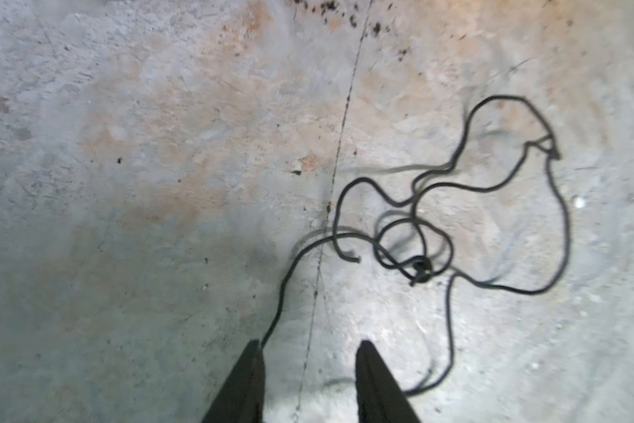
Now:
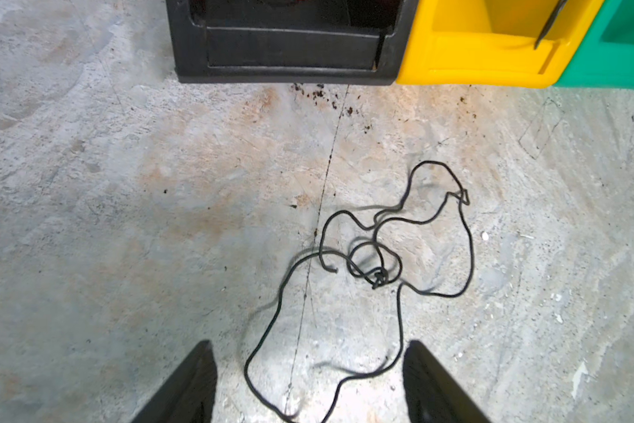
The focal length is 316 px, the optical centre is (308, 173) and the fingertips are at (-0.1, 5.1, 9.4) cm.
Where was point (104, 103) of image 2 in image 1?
[27, 43]
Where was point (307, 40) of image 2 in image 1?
out of view
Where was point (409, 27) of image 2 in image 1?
out of view
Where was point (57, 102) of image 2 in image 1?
out of view
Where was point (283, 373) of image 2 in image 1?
[288, 392]
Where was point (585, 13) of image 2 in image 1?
out of view
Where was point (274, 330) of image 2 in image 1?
[275, 338]
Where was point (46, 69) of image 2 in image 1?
out of view
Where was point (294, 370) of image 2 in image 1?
[304, 388]
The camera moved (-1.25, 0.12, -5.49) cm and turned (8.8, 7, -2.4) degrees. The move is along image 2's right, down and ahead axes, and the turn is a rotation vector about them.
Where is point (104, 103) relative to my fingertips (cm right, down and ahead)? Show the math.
Same point in image 1: (27, 43)
Lens distortion: small
Corrected for the turn = (27, 43) rotated by (-8.8, -7, 2.4) degrees = (-26, 72)
Disparity in x = -26 − 104 = -130 px
Pixels from centre = -26 − 308 = -334 px
Depth = (focal length × move right − pixels from centre × move ahead) / disparity = (316 × (-1.25) − (-334) × (-5.49)) / (-130) = (-395 − 1833.66) / (-130) = -2228.66 / (-130) = 17.1 cm
Right of the camera ≈ -11.1 cm
Down from the camera ≈ -3.6 cm
From the fingertips = (right, down, depth) − fingertips = (-11.1, -3.6, 17.1) − (-0.1, 5.1, 9.4) = (-11.0, -8.7, 7.7) cm
Would the fingertips close on that exact spot? no
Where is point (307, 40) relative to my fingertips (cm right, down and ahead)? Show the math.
Same point in image 1: out of view, so can't triangulate
Depth by eye ≈ 16.1 cm
Right of the camera ≈ 0.0 cm
Down from the camera ≈ -6.4 cm
From the fingertips = (right, down, depth) − fingertips = (0.0, -6.4, 16.1) − (-0.1, 5.1, 9.4) = (0.1, -11.5, 6.7) cm
Would the fingertips close on that exact spot? no
